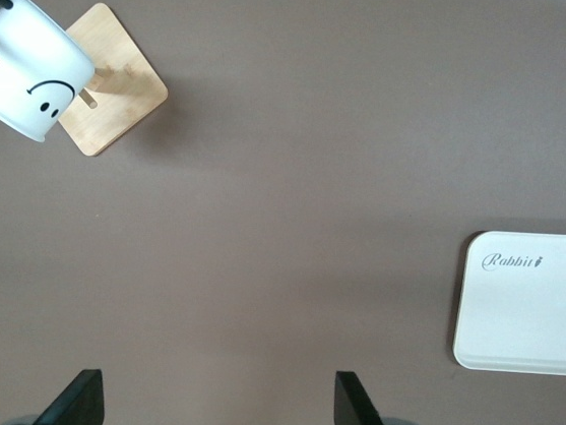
Centering the tool tip on the cup near (x=11, y=60) calls for a sideways translation of 17 cm to the left.
The along-axis distance from the fingertips to the cup near (x=11, y=60) works out to 16 cm.
To line up on the cup near (x=11, y=60), the camera view shows the gripper should go up.
